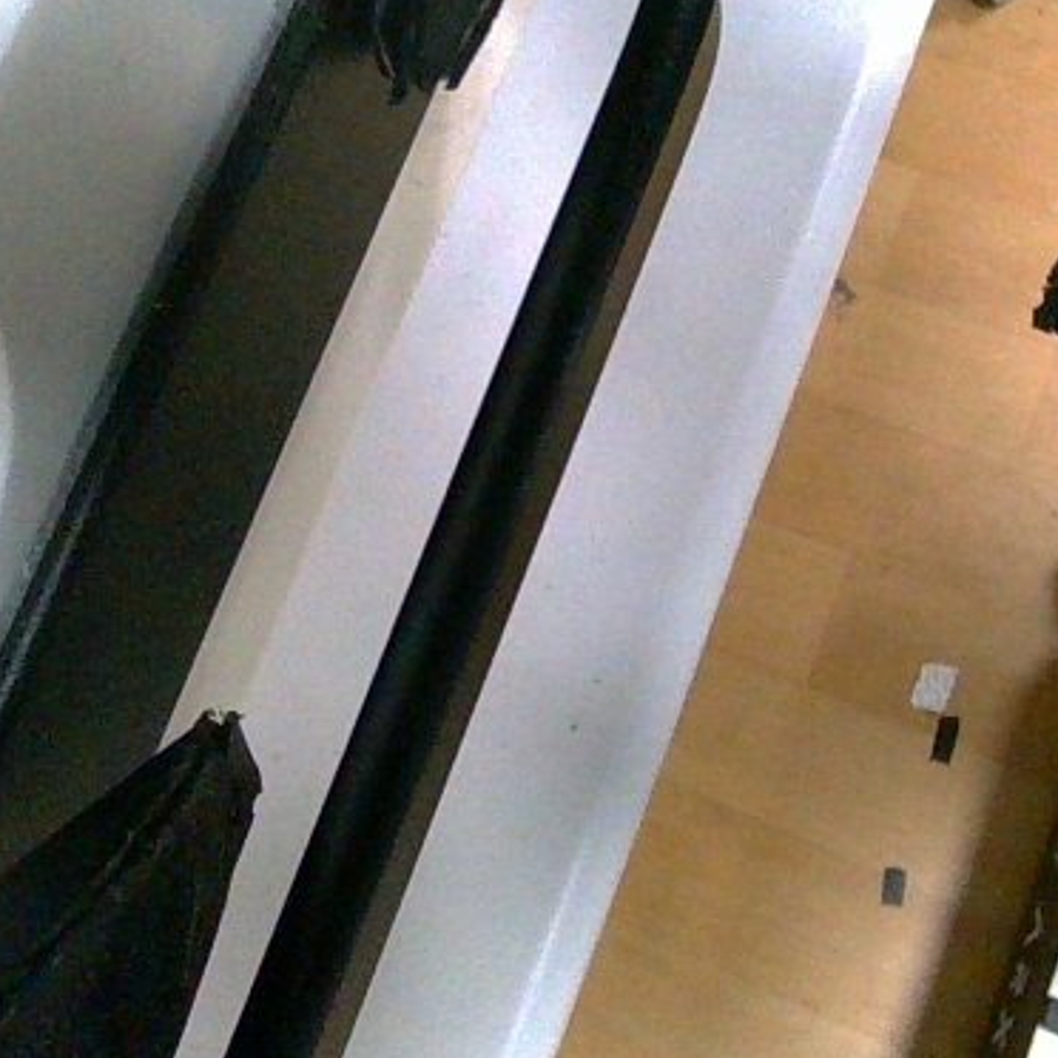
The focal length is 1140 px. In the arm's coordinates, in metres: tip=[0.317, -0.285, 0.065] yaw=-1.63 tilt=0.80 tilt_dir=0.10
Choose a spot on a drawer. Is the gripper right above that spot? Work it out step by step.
Drawer: at (103, 78)
Spot straight below the gripper: (748, 789)
Gap right in the picture ≈ -0.036 m
Gap up in the picture ≈ 0.041 m
Picture right, in the arm's axes = (cos(yaw), sin(yaw)) = (cos(-1.63), sin(-1.63)) = (-0.059, -0.998)
Picture up, in the arm's axes = (-sin(yaw), cos(yaw)) = (0.998, -0.059)
Move = gap right × picture right + gap up × picture up = -0.036 × (-0.059, -0.998) + 0.041 × (0.998, -0.059) = (0.043, 0.034) m
Target = tip + move = (0.317, -0.285) + (0.043, 0.034) = (0.360, -0.251) m
Distance to move = √(0.043² + 0.034²) = 0.055 m
Lined up (within 0.02 m)? 0.055 ≥ 0.02, so no
